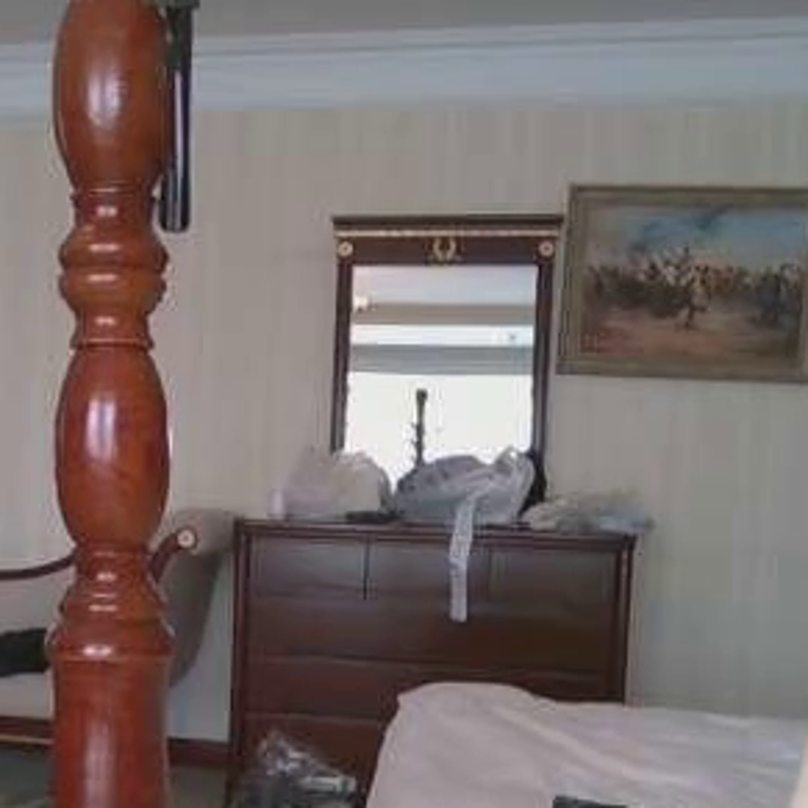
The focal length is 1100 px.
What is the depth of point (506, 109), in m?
3.615
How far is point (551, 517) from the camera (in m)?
3.228
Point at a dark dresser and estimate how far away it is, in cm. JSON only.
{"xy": [340, 603], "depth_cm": 328.6}
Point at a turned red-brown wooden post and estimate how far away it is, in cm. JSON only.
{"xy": [112, 112], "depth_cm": 69.9}
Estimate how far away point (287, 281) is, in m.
3.766
